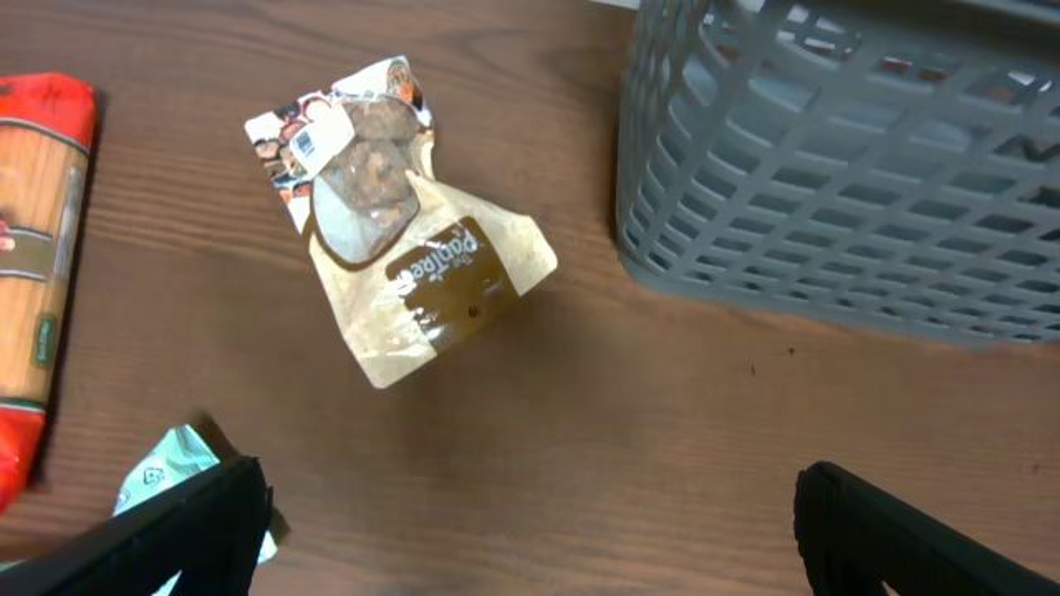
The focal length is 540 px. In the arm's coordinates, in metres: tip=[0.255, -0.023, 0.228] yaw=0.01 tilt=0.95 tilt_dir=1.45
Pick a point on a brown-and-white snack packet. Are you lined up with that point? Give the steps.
Brown-and-white snack packet: pixel (428, 257)
Where the gripper would land if it went straight down: (454, 550)
Offset right in the picture: about -0.031 m
Offset up in the picture: about 0.170 m
Picture right, in the arm's axes = (cos(yaw), sin(yaw)) = (cos(0.01), sin(0.01)) = (1.000, 0.010)
Picture up, in the arm's axes = (-sin(yaw), cos(yaw)) = (-0.010, 1.000)
Move = offset right * picture right + offset up * picture up = -0.031 * (1.000, 0.010) + 0.170 * (-0.010, 1.000) = (-0.033, 0.170) m
Goal = tip + move = (0.255, -0.023) + (-0.033, 0.170) = (0.222, 0.147) m
Length of the move = sqrt((-0.033)^2 + 0.170^2) = 0.173 m
Lined up (within 0.02 m)? 0.173 >= 0.02, so no
